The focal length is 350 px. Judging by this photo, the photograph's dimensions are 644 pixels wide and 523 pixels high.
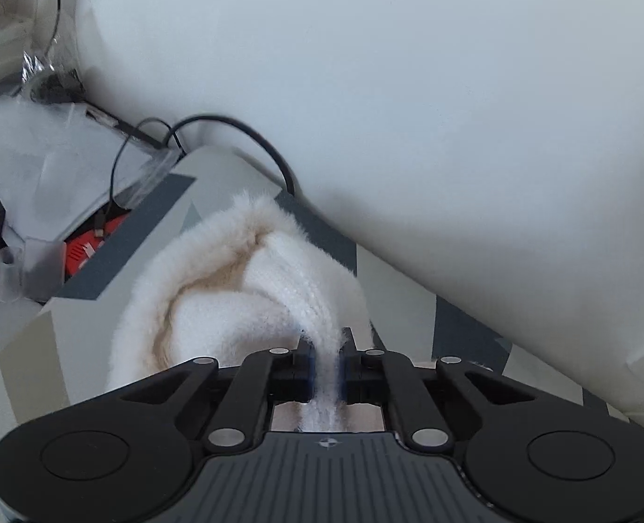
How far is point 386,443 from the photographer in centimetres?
6.0

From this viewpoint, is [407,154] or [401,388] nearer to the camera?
[401,388]

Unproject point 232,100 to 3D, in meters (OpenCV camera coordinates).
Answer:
(-0.079, -0.141, 0.279)

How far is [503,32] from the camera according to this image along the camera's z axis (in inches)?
7.00

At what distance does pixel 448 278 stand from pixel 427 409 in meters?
0.280

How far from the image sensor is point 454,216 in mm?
289

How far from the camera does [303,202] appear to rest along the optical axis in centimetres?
32.5

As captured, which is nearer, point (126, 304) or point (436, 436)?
point (436, 436)

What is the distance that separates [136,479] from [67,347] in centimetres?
17.3

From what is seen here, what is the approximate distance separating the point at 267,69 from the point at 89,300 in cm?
21.8

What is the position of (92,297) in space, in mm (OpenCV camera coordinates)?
(-149, 24, 193)

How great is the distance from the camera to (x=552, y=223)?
0.259 meters

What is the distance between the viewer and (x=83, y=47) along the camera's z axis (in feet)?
0.878

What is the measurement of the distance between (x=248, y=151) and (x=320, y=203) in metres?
0.082

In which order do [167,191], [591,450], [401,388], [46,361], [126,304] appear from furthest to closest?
1. [167,191]
2. [126,304]
3. [46,361]
4. [401,388]
5. [591,450]

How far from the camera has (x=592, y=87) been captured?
6.85 inches

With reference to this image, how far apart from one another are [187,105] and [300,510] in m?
0.332

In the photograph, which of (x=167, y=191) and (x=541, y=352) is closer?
(x=167, y=191)

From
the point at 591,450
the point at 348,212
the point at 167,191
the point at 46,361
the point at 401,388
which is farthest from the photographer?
the point at 348,212

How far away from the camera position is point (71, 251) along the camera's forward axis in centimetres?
20.9

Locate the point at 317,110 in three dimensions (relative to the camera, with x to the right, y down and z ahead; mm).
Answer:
(-4, -122, 266)

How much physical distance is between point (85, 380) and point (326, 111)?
25.8 centimetres

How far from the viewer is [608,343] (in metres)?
0.314
